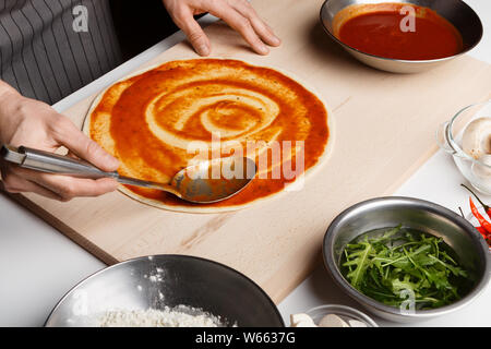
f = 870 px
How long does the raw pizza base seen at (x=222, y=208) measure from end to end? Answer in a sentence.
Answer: The estimate for the length of the raw pizza base seen at (x=222, y=208) is 293 mm.
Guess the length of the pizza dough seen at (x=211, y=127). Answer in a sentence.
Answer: The estimate for the length of the pizza dough seen at (x=211, y=127) is 311 mm.
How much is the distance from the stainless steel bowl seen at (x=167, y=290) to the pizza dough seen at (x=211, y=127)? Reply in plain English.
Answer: Straight-line distance, the stainless steel bowl seen at (x=167, y=290) to the pizza dough seen at (x=211, y=127): 290 mm.
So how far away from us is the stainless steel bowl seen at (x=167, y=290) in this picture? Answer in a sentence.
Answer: The stainless steel bowl seen at (x=167, y=290) is at a depth of 868 mm.
